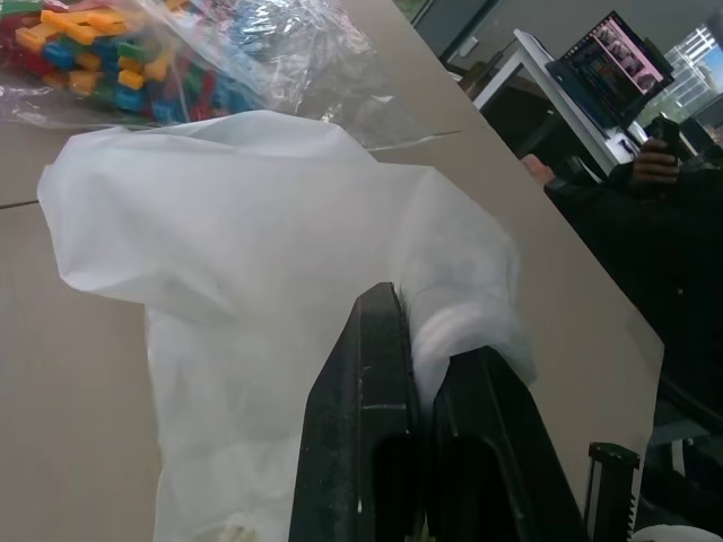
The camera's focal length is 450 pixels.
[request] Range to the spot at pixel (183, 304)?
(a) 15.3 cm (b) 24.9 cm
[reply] a
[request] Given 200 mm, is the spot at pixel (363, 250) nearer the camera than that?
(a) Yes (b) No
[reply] a
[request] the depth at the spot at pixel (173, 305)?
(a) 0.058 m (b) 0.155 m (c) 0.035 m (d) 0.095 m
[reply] b
